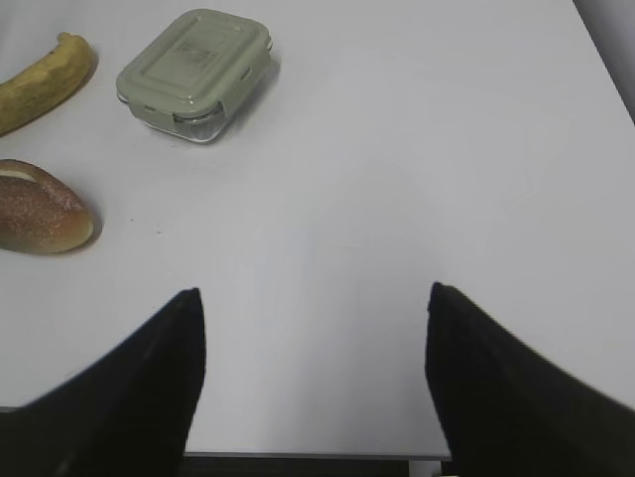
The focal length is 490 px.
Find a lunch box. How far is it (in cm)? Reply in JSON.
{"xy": [193, 73], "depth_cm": 43.4}
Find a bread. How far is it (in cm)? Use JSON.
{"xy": [40, 209], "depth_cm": 36.0}
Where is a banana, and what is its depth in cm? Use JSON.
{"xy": [45, 80], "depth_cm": 47.5}
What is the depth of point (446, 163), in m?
0.44
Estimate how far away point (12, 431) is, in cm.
6.5
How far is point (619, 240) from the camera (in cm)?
38.4
